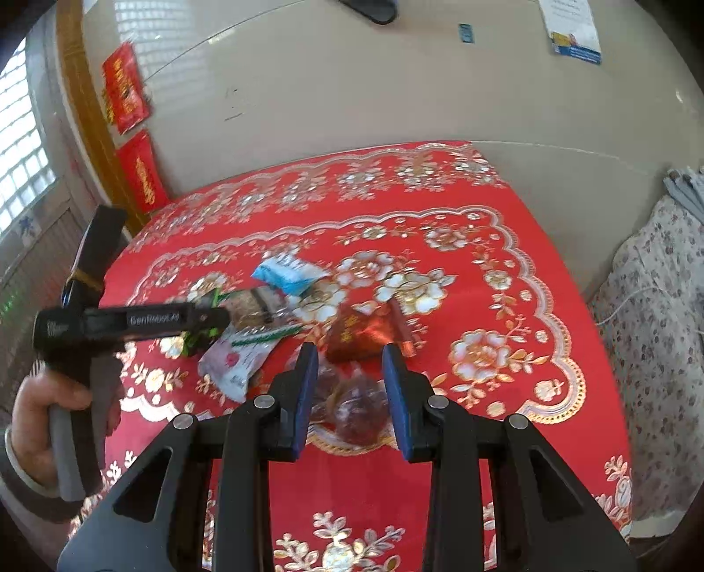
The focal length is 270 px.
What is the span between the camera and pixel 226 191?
1.843 ft

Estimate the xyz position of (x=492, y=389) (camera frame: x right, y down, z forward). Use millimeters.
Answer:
(103, 73, 166)

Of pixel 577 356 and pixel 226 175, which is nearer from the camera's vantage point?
pixel 577 356

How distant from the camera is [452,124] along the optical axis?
498 millimetres

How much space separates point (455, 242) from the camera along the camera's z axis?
280 mm

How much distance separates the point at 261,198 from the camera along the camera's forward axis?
47.5 cm

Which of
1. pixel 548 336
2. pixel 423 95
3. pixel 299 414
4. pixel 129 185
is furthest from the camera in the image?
pixel 129 185

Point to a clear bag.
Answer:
[352, 409]

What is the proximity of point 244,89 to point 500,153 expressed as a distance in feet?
2.03

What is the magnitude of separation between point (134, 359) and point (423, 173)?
0.51 meters

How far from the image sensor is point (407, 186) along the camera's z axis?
0.39 metres

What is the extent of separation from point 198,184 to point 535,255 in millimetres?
802

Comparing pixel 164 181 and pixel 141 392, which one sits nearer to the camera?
pixel 141 392

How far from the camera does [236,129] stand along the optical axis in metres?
0.55

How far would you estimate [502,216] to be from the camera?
29.7cm

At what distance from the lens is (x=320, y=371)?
0.526 feet

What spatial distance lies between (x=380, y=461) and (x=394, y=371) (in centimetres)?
9.9

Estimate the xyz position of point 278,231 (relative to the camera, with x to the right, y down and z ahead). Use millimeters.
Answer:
(-99, -80, 371)
